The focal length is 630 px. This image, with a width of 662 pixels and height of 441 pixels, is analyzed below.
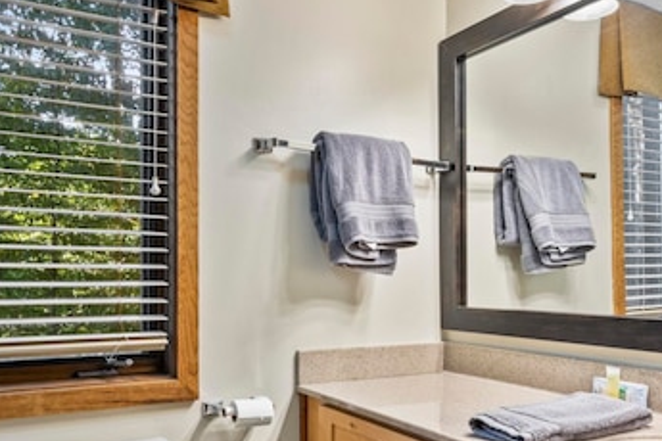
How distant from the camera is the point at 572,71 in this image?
1796 millimetres

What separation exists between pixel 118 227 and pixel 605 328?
130 cm

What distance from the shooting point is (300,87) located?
1.93 m

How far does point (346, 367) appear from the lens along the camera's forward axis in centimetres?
190

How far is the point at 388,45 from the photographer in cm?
211

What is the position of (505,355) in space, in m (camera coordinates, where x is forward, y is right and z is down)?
(1.89, 0.53, 0.41)

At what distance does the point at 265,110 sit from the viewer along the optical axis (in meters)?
1.87

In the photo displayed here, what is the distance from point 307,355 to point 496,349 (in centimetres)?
58

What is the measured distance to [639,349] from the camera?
1.53 metres

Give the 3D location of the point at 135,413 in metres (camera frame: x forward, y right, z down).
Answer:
(1.60, -0.51, 0.50)

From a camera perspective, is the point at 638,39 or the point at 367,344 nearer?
the point at 638,39

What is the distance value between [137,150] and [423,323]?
1056 millimetres

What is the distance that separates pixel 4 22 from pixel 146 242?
63 centimetres

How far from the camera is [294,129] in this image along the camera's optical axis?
1905mm

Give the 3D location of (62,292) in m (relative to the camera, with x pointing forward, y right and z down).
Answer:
(1.57, -0.68, 0.18)

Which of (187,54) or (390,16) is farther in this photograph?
(390,16)

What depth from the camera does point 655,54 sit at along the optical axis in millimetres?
1601

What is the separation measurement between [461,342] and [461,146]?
645mm

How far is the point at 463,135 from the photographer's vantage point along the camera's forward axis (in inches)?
83.0

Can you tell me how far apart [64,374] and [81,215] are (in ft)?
1.35

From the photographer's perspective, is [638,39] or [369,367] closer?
[638,39]
